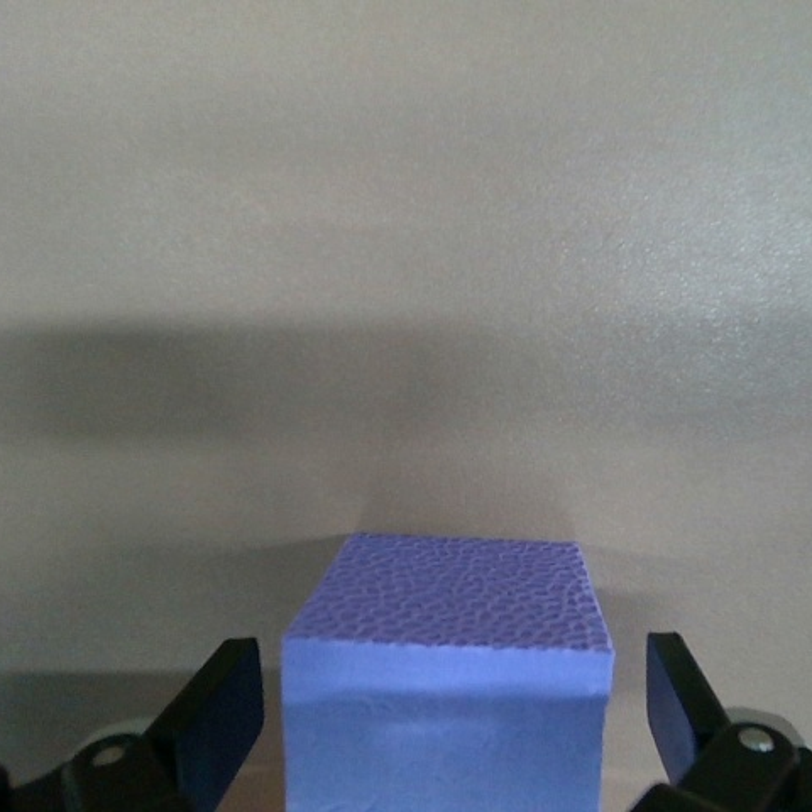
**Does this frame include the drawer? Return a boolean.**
False

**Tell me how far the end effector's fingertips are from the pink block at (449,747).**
I don't see any pink block in this image.

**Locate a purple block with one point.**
(444,667)

